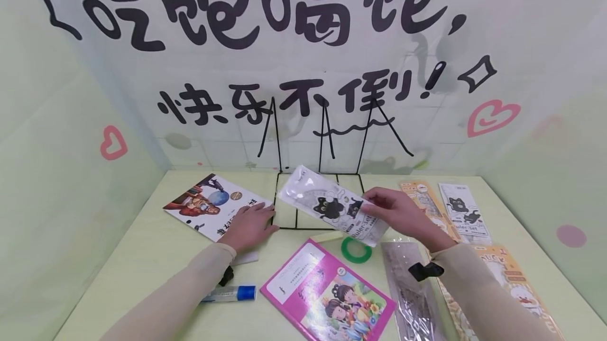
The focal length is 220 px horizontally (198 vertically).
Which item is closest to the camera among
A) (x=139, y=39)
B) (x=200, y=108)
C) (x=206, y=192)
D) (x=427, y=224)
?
(x=427, y=224)

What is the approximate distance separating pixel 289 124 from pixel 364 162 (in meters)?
0.268

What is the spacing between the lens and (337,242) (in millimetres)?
507

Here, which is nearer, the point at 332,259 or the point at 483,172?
the point at 332,259

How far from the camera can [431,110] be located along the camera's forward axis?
51.2cm

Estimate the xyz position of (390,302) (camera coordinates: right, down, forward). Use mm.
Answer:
(162, 278, 416)

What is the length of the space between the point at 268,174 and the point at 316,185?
31.3 centimetres

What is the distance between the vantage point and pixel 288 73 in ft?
1.462

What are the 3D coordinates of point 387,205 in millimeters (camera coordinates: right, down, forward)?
(151, 72, 402)

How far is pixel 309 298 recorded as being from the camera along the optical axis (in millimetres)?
421

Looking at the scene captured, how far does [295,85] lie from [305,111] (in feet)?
0.240

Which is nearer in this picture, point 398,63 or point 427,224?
point 427,224

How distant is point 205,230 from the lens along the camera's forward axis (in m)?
0.525

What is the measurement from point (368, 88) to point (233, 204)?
0.450 metres

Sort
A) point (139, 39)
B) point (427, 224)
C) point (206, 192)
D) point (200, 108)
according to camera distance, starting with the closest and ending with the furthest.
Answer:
point (427, 224) < point (139, 39) < point (200, 108) < point (206, 192)

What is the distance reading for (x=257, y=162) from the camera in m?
0.664

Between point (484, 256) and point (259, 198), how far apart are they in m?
0.546

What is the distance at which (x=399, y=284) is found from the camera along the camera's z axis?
1.481ft

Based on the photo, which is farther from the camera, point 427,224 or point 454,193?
point 454,193

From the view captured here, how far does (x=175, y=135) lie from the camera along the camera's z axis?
1.894 feet

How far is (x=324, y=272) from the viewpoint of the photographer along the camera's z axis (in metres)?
0.454

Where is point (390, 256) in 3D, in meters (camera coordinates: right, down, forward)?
(0.192, 0.215, 0.493)

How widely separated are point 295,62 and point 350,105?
155 mm
